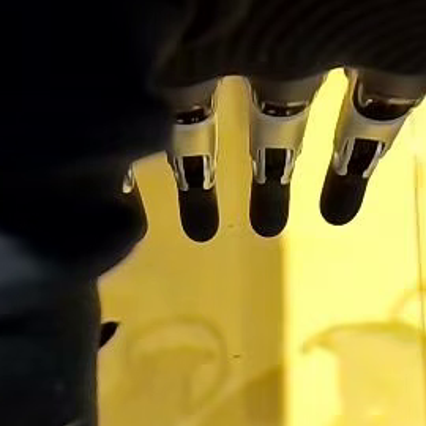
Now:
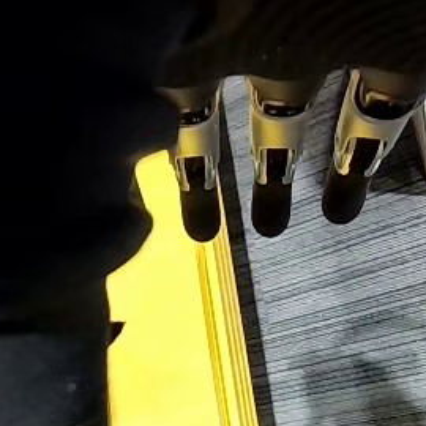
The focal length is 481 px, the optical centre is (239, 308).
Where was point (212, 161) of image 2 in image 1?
on the gripper
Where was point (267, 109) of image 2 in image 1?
on the gripper
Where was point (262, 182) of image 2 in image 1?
on the gripper
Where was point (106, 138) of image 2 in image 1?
on the gripper
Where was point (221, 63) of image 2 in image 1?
on the gripper
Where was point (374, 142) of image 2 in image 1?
on the gripper
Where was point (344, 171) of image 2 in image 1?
on the gripper
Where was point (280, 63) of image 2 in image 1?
on the gripper
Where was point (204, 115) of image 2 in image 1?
on the gripper
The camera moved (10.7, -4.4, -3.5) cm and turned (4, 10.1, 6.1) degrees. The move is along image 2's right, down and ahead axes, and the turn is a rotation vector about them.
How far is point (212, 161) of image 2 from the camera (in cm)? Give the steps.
Same point in image 1: it moves with the camera, so can't triangulate
Estimated depth ≈ 15.0 cm
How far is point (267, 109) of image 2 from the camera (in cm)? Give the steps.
Same point in image 1: it moves with the camera, so can't triangulate
Estimated depth ≈ 12.5 cm
